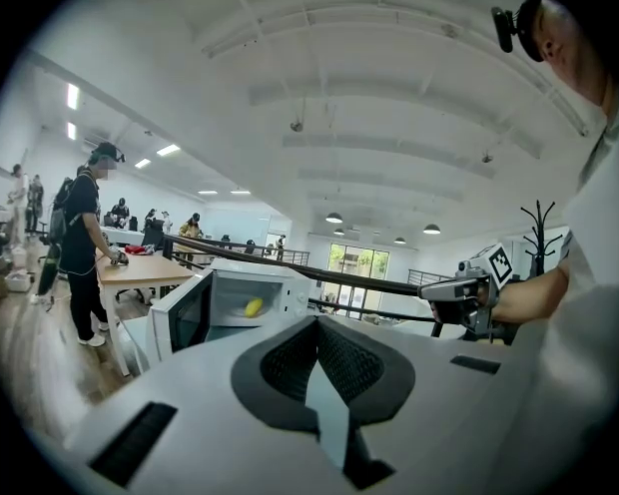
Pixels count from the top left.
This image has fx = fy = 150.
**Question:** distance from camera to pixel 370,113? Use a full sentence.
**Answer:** Looking through the camera, pixel 370,113 is about 196.9 cm away.

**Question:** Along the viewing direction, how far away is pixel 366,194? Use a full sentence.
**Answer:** From where the picture was taken, pixel 366,194 is about 451.7 cm away.

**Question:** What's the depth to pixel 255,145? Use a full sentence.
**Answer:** Seen from the camera, pixel 255,145 lies at a depth of 243.1 cm.

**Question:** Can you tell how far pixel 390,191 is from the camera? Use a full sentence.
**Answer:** Pixel 390,191 appears at a camera distance of 406.0 cm.

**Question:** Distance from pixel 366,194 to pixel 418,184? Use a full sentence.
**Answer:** Between pixel 418,184 and pixel 366,194, the distance is 160.3 cm.

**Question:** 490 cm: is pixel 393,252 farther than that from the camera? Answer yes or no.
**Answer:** yes

